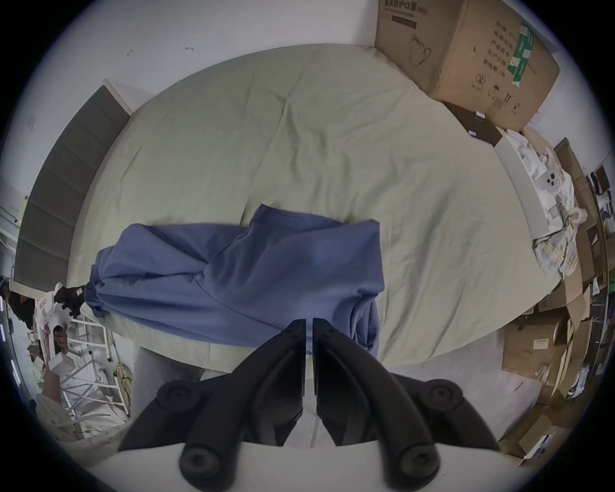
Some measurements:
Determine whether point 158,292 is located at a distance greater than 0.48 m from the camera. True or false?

False

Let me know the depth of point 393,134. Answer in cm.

About 28.5 cm

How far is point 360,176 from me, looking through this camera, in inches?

About 10.3 in

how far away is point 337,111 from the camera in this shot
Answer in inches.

About 12.1 in

